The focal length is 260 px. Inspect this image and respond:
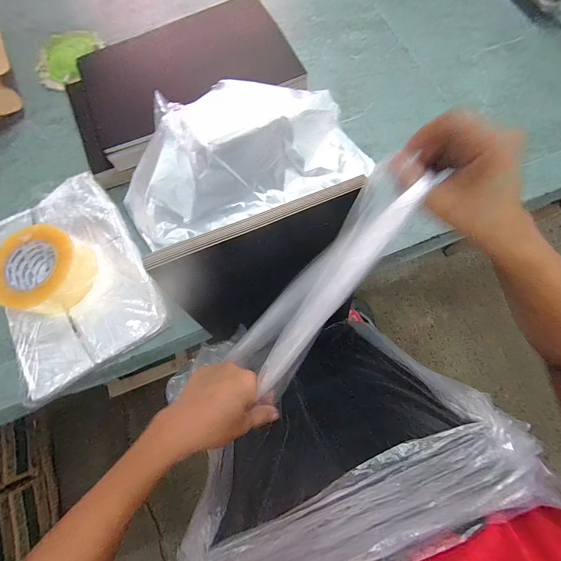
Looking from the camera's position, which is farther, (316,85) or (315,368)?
(316,85)

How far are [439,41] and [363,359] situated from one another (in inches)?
27.11

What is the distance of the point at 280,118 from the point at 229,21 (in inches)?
12.71

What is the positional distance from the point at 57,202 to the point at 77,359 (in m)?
0.28

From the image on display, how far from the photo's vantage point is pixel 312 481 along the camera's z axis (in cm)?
24.3

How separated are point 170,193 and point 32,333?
313mm

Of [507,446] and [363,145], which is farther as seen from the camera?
[363,145]

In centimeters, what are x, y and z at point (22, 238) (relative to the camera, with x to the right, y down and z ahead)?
(-39.1, -6.3, 40.1)

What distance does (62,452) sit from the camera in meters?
1.18

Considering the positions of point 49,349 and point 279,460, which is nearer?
point 279,460

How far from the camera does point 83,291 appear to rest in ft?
1.43

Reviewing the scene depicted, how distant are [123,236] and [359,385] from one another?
44.2 centimetres

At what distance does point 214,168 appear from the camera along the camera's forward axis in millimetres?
415

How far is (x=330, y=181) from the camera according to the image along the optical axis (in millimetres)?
469

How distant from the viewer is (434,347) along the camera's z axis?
0.45 metres

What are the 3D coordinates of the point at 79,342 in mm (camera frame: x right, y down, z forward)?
(-311, 96, 408)

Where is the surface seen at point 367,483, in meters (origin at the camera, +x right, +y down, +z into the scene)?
(0.072, 0.168, 0.218)

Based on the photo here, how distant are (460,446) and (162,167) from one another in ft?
1.59

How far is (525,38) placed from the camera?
54.0 cm

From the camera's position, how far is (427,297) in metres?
0.45

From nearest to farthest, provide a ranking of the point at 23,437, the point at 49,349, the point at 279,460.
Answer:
the point at 279,460 < the point at 49,349 < the point at 23,437

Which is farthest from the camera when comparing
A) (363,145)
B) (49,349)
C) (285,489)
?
(363,145)

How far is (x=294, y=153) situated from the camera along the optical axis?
1.467 ft
